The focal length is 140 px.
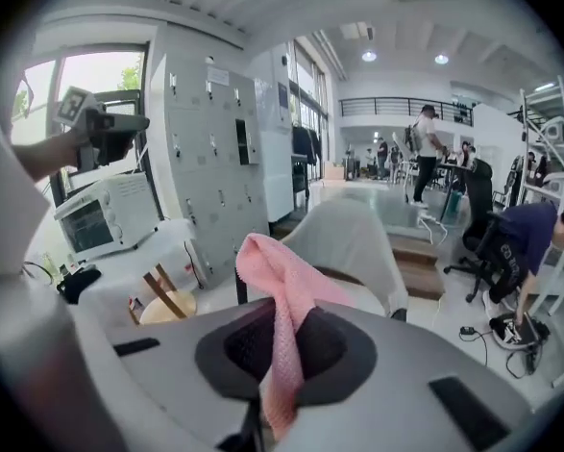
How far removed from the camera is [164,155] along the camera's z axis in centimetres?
77.2

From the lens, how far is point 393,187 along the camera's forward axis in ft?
10.704

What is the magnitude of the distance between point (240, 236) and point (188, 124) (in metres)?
1.019

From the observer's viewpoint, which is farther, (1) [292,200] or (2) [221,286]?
(1) [292,200]

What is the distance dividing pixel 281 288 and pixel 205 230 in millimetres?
1135

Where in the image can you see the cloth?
(279, 299)

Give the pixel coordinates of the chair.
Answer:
[353, 241]

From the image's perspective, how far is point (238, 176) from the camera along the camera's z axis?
1.252m

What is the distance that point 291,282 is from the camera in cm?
9.6

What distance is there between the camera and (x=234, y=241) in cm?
133.4

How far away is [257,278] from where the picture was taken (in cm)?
10.4

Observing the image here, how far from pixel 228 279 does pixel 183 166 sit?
1.005 meters

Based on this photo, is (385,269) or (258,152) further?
(258,152)

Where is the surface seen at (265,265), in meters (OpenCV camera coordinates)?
(-0.012, 0.030, 0.106)

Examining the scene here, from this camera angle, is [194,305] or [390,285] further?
[194,305]

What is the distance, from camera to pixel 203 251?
3.507ft

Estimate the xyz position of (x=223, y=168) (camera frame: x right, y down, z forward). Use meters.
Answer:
(-0.481, -0.466, 1.103)

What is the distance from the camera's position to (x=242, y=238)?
1.413 metres

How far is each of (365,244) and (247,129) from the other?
1.284 m
